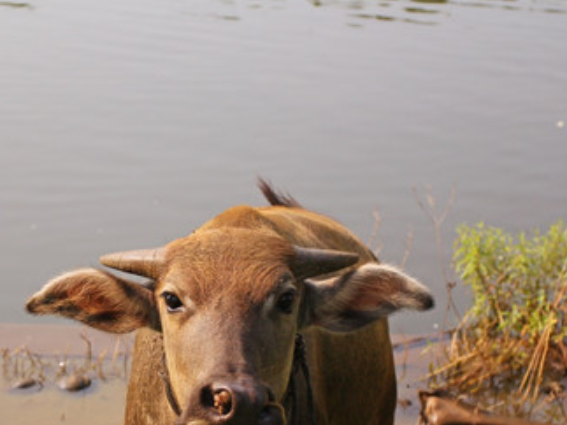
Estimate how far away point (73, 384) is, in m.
7.03
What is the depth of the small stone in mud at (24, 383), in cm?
696.9
